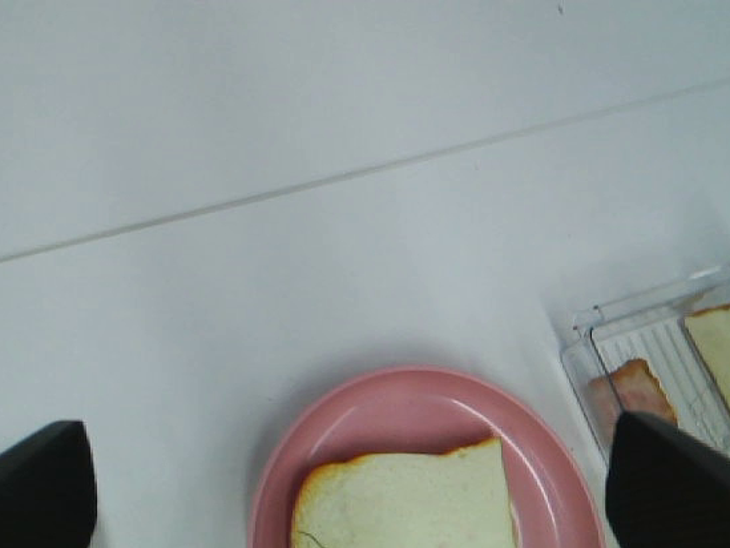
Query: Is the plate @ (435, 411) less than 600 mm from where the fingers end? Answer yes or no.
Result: Yes
